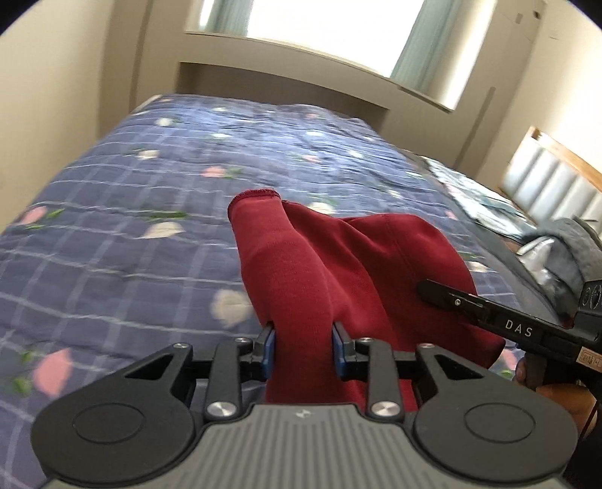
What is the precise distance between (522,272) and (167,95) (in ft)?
4.925

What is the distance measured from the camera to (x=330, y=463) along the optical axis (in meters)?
0.044

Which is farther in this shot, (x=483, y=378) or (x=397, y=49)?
(x=397, y=49)

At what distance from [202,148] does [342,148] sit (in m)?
0.448

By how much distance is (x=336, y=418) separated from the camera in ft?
0.189

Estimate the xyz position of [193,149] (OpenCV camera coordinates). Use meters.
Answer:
(-0.252, -0.253, 0.564)

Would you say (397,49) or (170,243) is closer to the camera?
(170,243)

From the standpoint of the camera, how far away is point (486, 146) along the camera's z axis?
5.863 ft

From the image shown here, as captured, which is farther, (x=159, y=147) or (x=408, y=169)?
(x=408, y=169)

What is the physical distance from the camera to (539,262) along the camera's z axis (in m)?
0.671

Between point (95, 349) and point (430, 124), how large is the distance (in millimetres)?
2108

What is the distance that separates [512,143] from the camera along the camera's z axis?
1573mm

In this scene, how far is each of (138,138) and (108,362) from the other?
0.569 m

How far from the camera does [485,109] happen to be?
156.4cm

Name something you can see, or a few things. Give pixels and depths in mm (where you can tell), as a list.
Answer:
- blue checked bedspread (131, 210): 356 mm
- window (320, 22)
- padded headboard (553, 180)
- small dark red garment (338, 263)

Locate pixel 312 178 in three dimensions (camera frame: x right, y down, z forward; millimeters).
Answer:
(17, -186, 612)

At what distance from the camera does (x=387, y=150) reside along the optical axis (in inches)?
37.76

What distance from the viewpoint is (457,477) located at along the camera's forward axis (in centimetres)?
3.5
